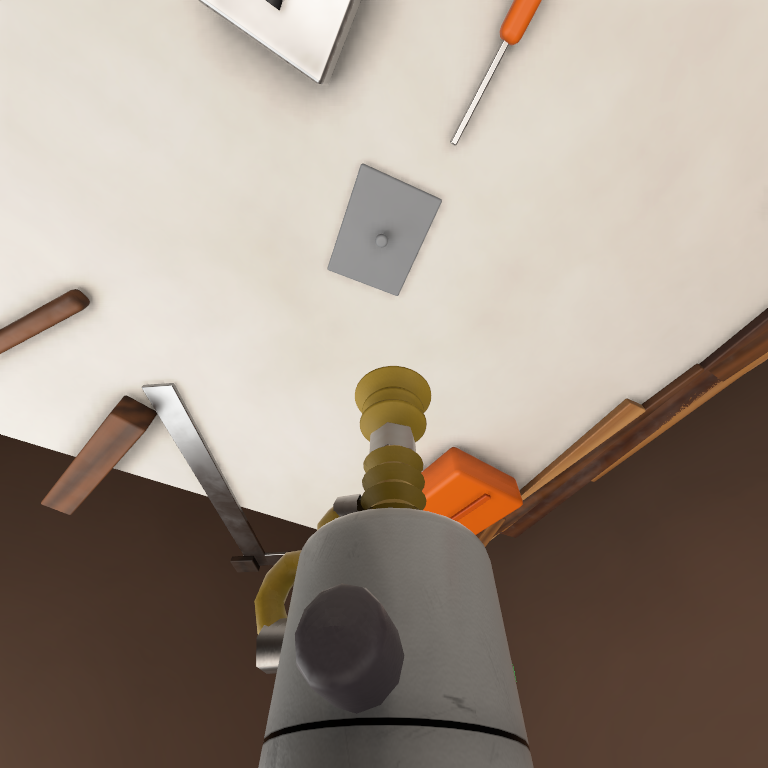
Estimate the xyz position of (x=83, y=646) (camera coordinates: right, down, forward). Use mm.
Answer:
(-841, 734, 1069)

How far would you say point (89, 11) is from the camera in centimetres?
36.6

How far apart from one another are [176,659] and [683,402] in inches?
58.15

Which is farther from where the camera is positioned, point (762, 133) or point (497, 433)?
point (497, 433)

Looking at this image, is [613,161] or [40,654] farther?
[40,654]

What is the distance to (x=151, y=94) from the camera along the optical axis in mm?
406

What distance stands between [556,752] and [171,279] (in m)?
1.186

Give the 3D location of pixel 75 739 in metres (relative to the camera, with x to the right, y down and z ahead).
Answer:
(-0.767, 0.884, 0.950)

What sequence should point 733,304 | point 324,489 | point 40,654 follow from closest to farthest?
point 733,304 → point 324,489 → point 40,654

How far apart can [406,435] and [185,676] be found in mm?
1466

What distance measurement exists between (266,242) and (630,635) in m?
1.008

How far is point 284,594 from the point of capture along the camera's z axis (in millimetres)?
82

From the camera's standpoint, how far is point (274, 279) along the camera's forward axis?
0.534 meters

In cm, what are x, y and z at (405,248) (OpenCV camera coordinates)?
(2.8, -17.8, 50.1)

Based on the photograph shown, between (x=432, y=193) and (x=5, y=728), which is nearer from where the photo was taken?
(x=432, y=193)

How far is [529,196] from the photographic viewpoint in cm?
46.8

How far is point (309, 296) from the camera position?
1.804 feet

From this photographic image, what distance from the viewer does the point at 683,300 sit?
55.5 cm

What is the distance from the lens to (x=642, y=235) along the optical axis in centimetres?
49.7

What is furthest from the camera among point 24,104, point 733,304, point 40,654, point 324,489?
point 40,654

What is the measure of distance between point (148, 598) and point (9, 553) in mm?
407

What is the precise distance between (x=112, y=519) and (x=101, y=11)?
1.423 metres

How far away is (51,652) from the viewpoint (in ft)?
3.379
